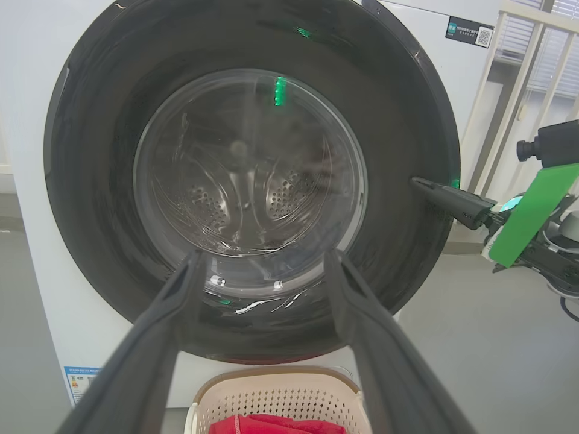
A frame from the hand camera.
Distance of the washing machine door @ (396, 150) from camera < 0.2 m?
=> no
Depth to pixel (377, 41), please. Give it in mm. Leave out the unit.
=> 322
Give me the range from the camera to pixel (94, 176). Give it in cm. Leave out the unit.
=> 34.7
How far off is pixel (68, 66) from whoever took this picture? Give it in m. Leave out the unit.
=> 0.294
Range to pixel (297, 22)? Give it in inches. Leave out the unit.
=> 12.2
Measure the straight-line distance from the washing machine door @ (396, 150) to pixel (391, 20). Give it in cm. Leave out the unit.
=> 14.0
